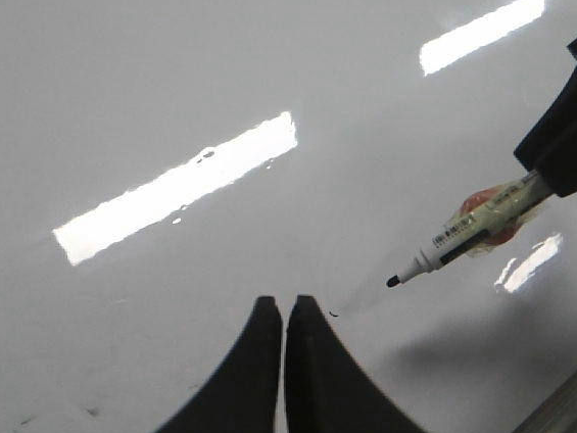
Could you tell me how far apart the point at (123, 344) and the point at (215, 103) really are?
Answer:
About 18 cm apart.
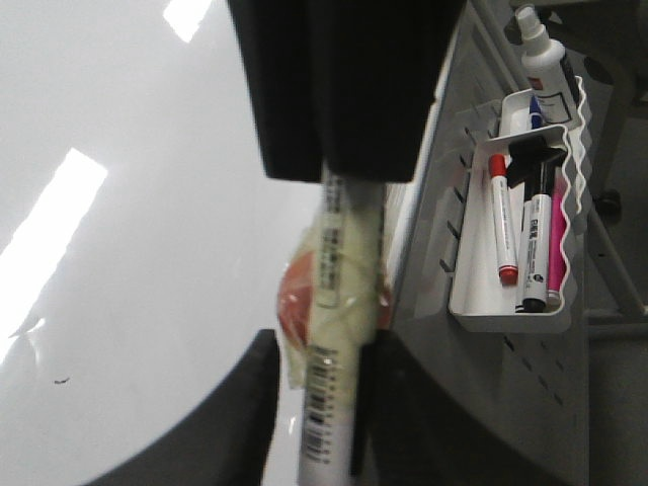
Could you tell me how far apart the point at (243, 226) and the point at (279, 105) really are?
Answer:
About 17 cm apart.
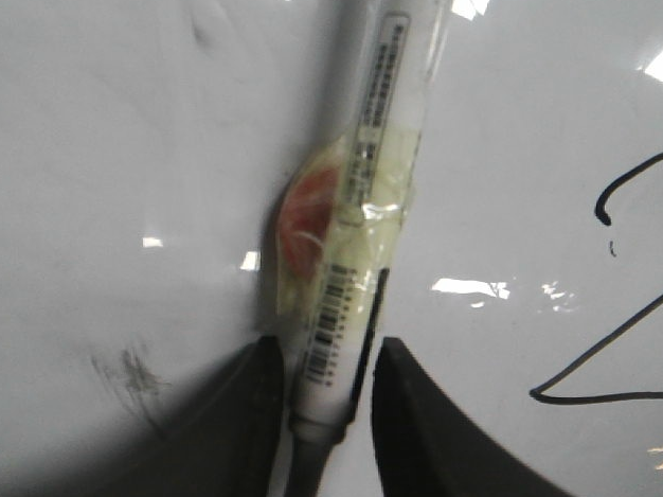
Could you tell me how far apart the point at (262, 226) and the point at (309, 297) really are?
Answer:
About 2 cm apart.
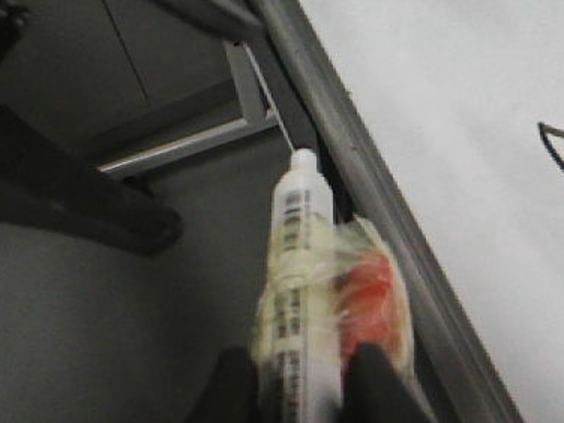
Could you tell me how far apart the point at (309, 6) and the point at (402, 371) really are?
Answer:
About 24 cm apart.
